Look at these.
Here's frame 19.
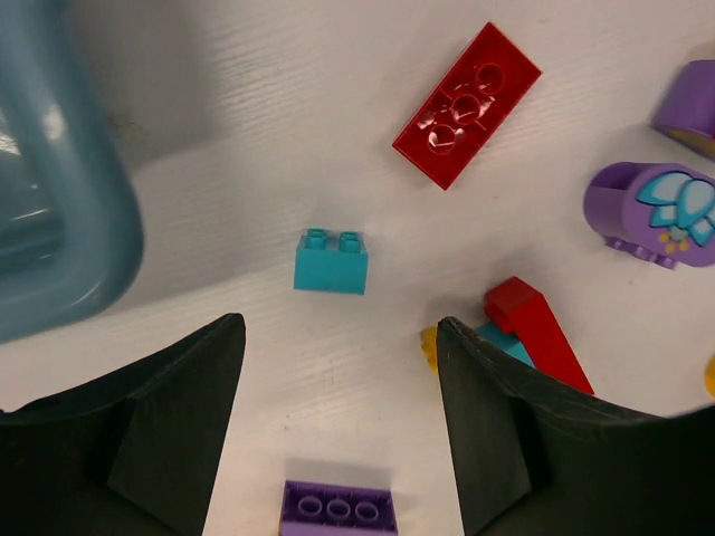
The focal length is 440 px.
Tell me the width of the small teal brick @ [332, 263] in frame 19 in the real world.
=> Around 3 cm.
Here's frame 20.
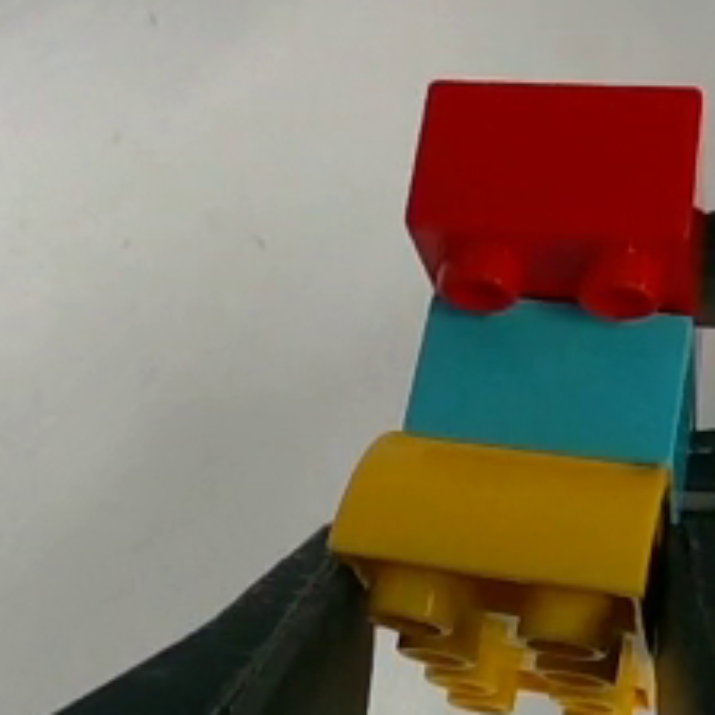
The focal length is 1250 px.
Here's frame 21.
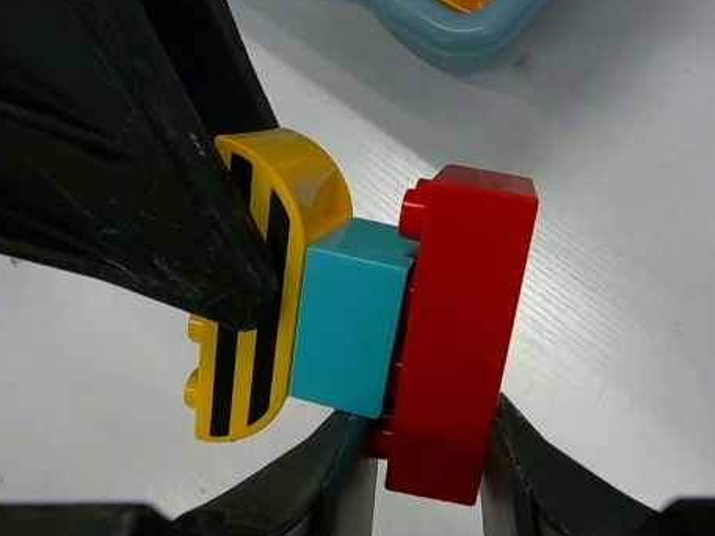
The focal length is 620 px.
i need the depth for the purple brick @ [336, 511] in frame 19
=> Around 24 cm.
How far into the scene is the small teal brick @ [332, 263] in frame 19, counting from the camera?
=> Around 19 cm.
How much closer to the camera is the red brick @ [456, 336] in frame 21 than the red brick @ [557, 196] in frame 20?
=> 2 cm.
